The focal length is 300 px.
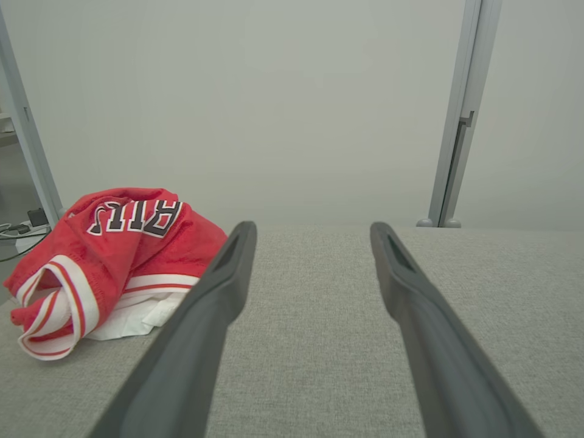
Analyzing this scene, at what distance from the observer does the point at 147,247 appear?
0.937ft

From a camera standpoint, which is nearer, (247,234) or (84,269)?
(247,234)

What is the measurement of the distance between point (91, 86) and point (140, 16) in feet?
0.643

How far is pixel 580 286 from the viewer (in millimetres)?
282

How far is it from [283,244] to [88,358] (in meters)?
0.227

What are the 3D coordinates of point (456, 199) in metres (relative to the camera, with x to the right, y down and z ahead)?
(0.399, -0.046, 0.682)

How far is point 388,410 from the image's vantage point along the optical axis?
195mm

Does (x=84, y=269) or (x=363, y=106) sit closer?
(x=84, y=269)

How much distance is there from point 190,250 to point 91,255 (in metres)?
0.080

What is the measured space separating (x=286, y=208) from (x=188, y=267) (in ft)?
1.518

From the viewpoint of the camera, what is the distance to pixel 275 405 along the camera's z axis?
20.7 cm

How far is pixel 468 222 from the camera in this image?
70.4cm

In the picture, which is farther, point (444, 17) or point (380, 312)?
point (444, 17)

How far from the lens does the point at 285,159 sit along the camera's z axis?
0.696m

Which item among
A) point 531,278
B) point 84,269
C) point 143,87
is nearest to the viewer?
point 84,269

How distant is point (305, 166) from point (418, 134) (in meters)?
0.264

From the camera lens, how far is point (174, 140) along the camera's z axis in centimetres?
71.6

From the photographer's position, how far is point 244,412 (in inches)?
8.07

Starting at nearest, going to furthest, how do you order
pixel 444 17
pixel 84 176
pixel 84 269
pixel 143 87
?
1. pixel 84 269
2. pixel 444 17
3. pixel 143 87
4. pixel 84 176

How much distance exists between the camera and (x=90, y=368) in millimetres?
248

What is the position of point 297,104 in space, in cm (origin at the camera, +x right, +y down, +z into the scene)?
(1.4, -24.7, 63.7)

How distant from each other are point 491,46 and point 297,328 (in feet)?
2.110

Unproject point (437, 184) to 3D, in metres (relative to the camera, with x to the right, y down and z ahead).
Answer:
(0.343, -0.082, 0.670)
